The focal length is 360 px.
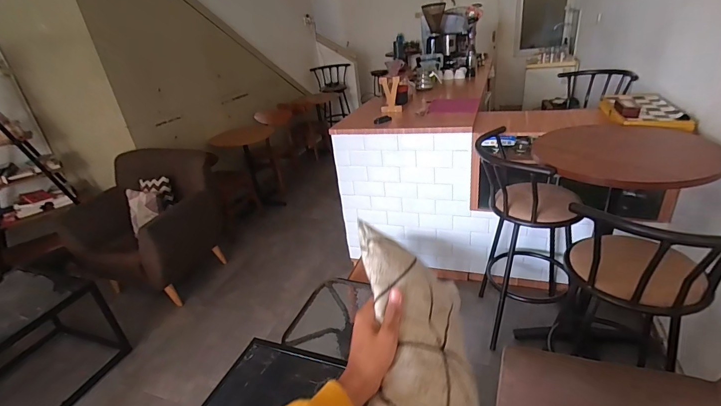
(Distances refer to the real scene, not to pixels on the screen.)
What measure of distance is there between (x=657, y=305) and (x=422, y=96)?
80.03 inches

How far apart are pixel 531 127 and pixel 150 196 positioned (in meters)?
2.284

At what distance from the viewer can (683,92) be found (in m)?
1.708

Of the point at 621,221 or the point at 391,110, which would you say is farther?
the point at 391,110

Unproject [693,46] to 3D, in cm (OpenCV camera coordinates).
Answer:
(152.1, -71.3, 168.6)

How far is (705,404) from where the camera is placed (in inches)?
33.19

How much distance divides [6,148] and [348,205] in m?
2.010

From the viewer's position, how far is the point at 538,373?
99.0 cm

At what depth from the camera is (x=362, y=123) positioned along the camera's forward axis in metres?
2.149

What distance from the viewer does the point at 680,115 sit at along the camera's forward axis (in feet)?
5.157

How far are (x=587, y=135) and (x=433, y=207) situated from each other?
82.5 centimetres

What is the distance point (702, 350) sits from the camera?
4.356ft

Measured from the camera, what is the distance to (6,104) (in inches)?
82.50

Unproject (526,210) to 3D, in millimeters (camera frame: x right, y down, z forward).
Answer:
(677, 29, 1487)

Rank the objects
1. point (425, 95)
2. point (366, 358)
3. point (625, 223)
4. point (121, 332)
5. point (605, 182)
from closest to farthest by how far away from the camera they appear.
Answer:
point (366, 358), point (625, 223), point (605, 182), point (121, 332), point (425, 95)

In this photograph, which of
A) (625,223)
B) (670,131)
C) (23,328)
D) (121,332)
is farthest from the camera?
(121,332)

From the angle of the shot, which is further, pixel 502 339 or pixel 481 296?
pixel 481 296

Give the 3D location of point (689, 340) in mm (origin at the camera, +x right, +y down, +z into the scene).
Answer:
(1227, 511, 1365)

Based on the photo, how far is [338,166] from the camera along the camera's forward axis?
214.3 cm

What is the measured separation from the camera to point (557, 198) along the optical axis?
146.1 centimetres

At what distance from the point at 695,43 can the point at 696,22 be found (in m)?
0.126

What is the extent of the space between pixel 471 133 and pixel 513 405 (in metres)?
1.234
